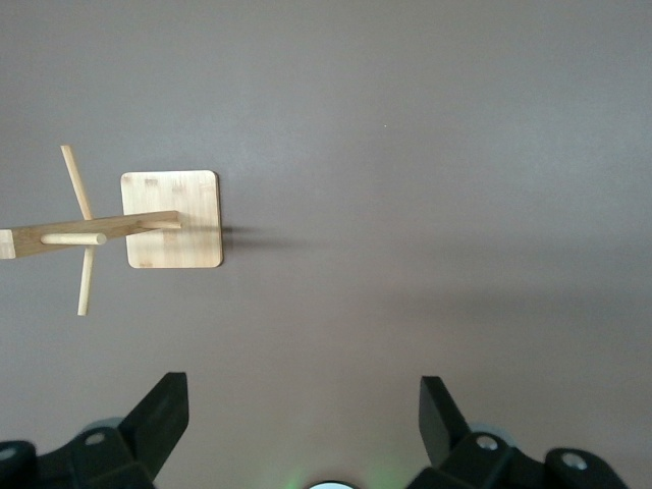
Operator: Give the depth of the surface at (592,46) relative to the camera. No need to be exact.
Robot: 0.59 metres.
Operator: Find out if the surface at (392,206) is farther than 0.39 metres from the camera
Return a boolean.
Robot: True
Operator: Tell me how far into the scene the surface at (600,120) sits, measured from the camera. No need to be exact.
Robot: 0.61 metres.
